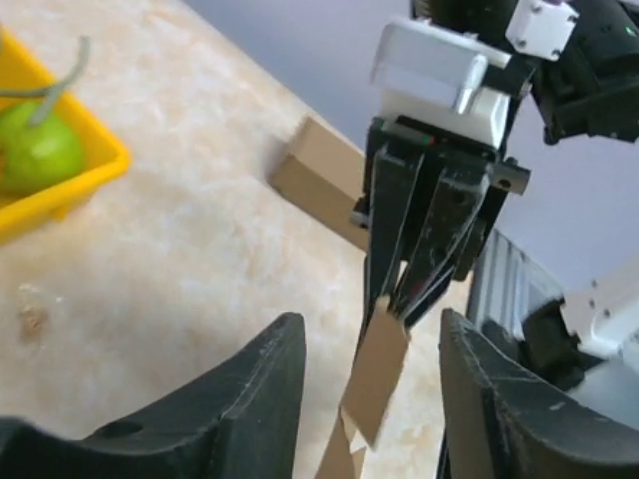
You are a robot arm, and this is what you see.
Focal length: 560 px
(1) What is the true 3D distance from the spot at pixel (42, 154) to the spot at pixel (108, 259)?
Solution: 10.1 cm
(2) Give me the range from the camera to the spot at pixel (125, 223).
Solution: 52.3 cm
(3) Distance between the spot at pixel (79, 301) and the spot at pixel (125, 223) please
Solution: 9.3 cm
(4) Which is closest to the camera between the spot at pixel (79, 301) and the spot at pixel (298, 134)?
Solution: the spot at pixel (79, 301)
(5) Could you estimate how far the spot at pixel (108, 259) is from the camera?
Solution: 49.2 cm
(6) Measure the spot at pixel (298, 134) to the spot at pixel (117, 157), straight line.
Solution: 24.4 cm
(7) Give the depth of the spot at pixel (117, 157) relative to the camera.
Solution: 47.8 cm
(8) What distance is the spot at pixel (111, 154) from the camera at?
Solution: 48.2 cm
